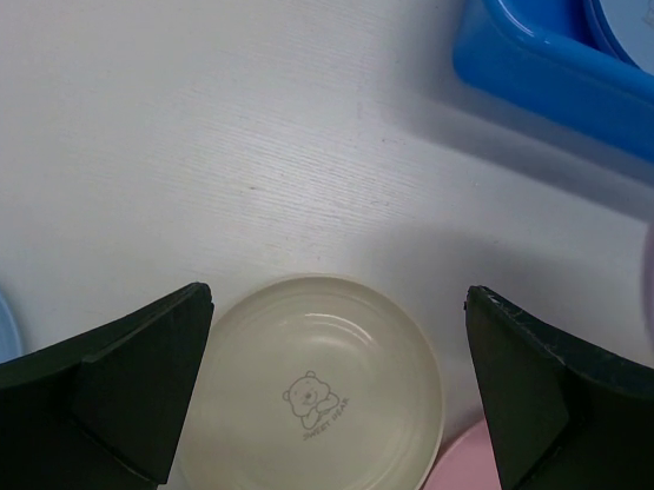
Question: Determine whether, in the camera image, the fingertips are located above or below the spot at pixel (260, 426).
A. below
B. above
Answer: B

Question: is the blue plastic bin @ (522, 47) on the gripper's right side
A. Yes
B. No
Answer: A

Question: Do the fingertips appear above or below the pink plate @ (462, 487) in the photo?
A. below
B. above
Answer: B

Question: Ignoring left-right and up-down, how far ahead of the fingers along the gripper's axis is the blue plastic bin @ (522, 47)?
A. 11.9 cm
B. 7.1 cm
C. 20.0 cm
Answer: C

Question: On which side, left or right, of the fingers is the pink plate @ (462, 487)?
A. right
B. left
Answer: A

